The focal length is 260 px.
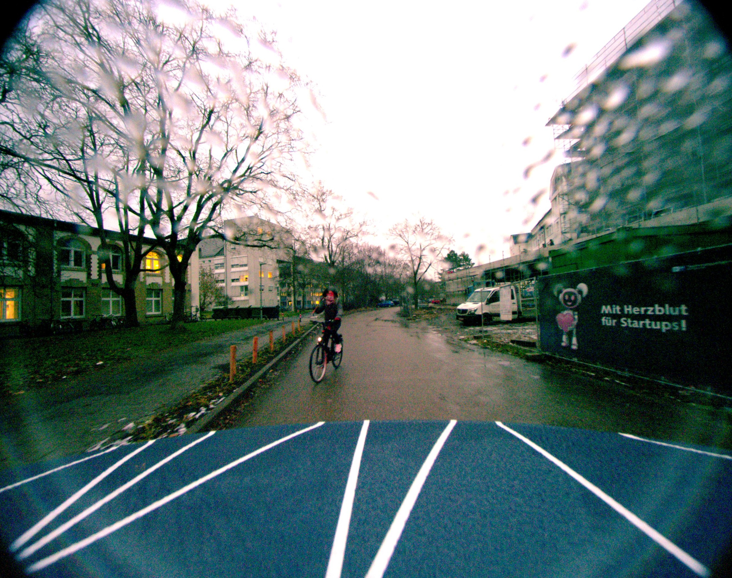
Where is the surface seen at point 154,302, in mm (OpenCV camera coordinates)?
(-19277, 991, 23263)

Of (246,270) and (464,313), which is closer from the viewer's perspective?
(464,313)

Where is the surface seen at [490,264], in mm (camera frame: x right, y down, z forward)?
(15942, -3590, 33418)

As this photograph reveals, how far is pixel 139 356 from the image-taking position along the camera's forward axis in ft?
25.4

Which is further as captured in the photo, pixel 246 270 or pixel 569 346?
pixel 246 270

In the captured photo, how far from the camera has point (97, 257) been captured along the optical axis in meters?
19.6

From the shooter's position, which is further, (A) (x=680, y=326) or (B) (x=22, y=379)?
(B) (x=22, y=379)

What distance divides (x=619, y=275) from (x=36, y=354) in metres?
16.2

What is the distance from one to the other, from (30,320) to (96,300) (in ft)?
10.9

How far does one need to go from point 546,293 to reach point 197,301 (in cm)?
2984

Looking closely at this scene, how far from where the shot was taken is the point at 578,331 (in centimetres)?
502

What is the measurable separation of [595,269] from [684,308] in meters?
2.79

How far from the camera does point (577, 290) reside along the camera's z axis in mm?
5066

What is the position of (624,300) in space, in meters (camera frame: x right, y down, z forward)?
(4.15, 0.15, 4.15)

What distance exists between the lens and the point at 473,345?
9.26 m

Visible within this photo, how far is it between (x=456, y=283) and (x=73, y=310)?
44819mm

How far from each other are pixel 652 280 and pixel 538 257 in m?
25.1

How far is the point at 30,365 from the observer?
702 cm

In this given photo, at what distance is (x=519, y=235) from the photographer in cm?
7715

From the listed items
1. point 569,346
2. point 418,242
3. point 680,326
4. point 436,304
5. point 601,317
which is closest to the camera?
point 680,326

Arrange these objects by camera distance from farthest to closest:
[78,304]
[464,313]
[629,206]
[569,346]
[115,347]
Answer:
1. [629,206]
2. [78,304]
3. [464,313]
4. [115,347]
5. [569,346]

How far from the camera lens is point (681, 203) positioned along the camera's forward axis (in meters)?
17.3

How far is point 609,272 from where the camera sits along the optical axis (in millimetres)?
5520
